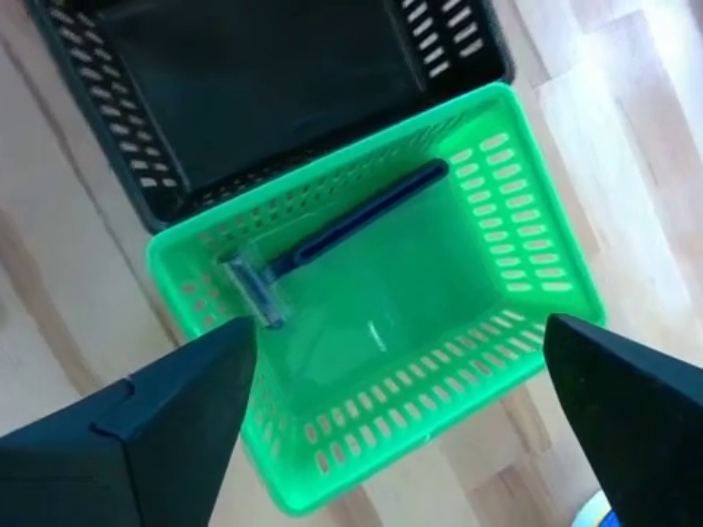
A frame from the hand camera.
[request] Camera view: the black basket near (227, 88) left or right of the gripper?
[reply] left
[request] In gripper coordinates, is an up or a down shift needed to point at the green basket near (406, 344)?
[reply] down
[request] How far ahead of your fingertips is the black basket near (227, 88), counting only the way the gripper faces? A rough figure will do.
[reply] 14 cm
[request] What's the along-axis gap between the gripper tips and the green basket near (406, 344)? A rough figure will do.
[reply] 12 cm
